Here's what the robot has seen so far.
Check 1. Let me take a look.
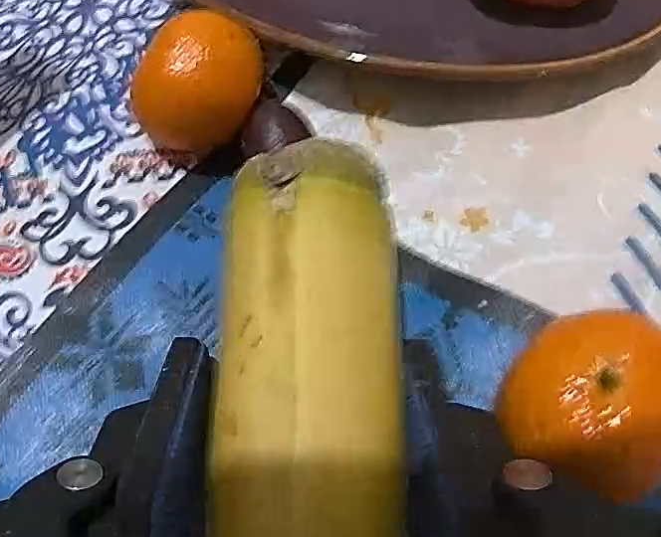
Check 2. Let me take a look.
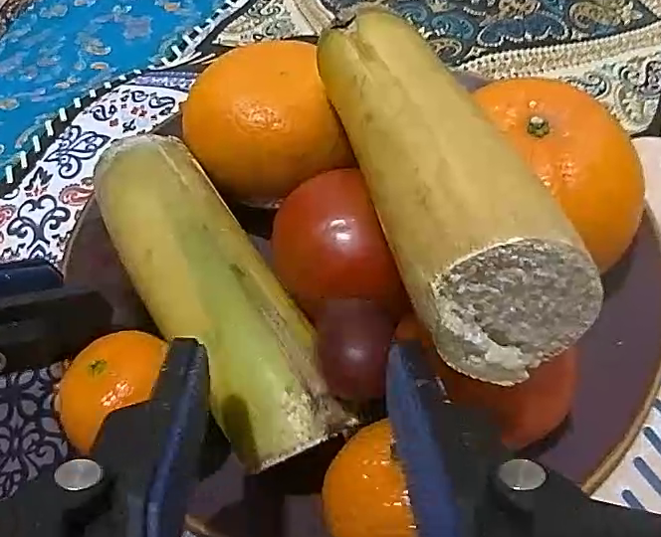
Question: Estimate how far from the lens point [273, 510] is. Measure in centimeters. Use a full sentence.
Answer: Point [273, 510] has a depth from the camera of 14.5 cm.

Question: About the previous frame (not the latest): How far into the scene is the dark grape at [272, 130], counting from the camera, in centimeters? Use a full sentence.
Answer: The depth of the dark grape at [272, 130] is 13.5 cm.

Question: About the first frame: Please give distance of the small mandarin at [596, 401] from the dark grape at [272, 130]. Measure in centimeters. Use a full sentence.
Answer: The estimated distance from the dark grape at [272, 130] to the small mandarin at [596, 401] is 8.9 cm.

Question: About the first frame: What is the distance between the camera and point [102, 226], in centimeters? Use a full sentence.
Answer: The distance between the camera and point [102, 226] comes out to 13.7 cm.

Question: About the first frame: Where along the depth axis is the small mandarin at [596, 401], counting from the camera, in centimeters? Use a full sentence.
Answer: The depth of the small mandarin at [596, 401] is 8.9 cm.

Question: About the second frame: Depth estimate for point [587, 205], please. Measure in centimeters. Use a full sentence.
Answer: The estimated depth of point [587, 205] from the camera is 15.2 cm.

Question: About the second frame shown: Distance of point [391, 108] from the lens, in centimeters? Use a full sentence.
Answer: The distance between the camera and point [391, 108] comes out to 13.2 cm.

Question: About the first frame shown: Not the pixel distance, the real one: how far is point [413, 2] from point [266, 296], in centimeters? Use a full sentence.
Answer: distance from point [413, 2] to point [266, 296] is roughly 10.8 cm

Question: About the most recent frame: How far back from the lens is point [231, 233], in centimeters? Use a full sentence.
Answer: Point [231, 233] appears at a camera distance of 16.6 cm.

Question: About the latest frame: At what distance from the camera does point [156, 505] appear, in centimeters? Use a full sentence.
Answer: The distance from the camera to point [156, 505] is 7.5 cm.

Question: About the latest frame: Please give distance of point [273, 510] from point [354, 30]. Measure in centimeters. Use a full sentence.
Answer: Taking depth into account, point [273, 510] and point [354, 30] are 12.8 cm apart.

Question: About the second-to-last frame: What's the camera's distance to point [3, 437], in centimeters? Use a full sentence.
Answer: The camera is separated from point [3, 437] by 11.4 cm.

